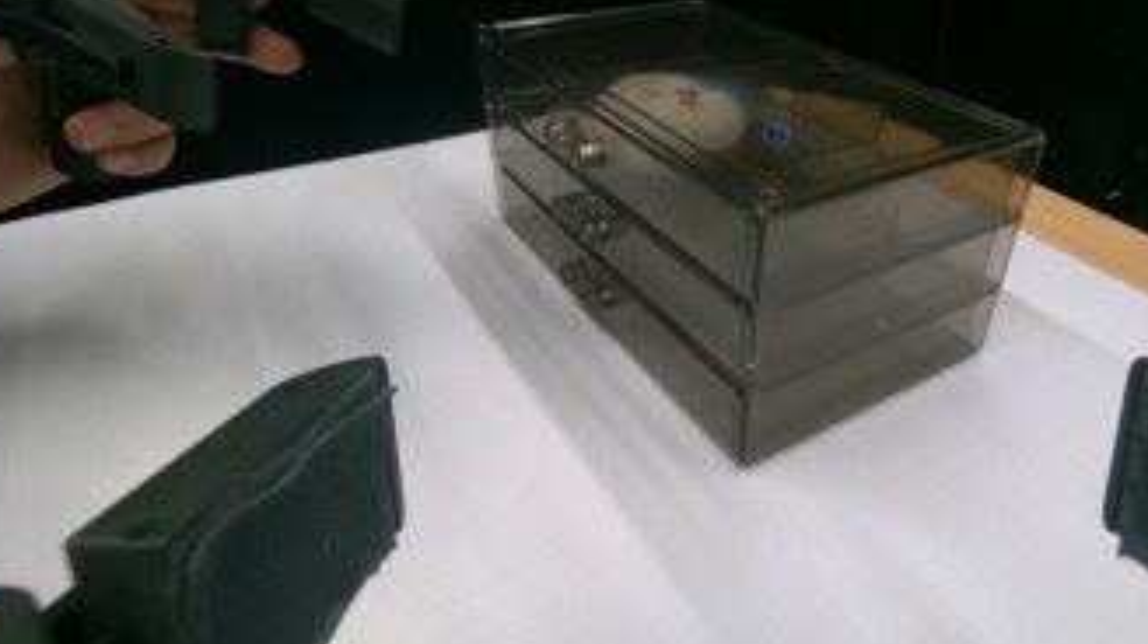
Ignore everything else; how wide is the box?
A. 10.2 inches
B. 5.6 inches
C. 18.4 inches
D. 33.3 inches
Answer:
A. 10.2 inches
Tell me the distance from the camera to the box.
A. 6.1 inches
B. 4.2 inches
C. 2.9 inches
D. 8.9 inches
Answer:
D. 8.9 inches
